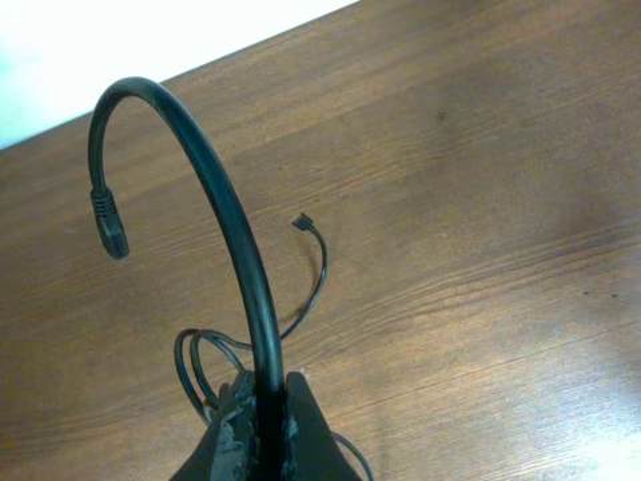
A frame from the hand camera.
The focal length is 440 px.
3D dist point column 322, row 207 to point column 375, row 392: 0.218 m
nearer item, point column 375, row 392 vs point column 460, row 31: Point column 375, row 392
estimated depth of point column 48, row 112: 0.564 m
